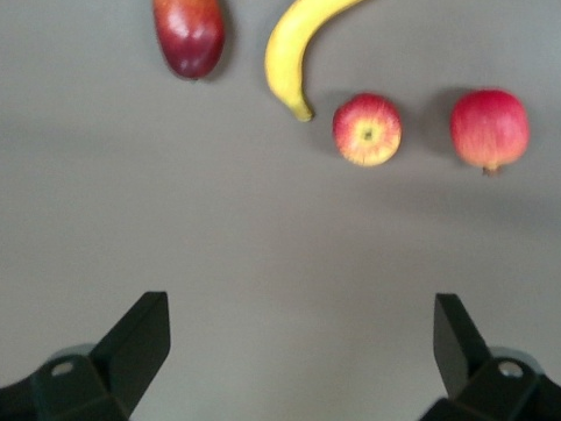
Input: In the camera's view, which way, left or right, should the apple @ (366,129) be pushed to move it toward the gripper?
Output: left
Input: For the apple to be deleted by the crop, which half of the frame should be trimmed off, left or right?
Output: right
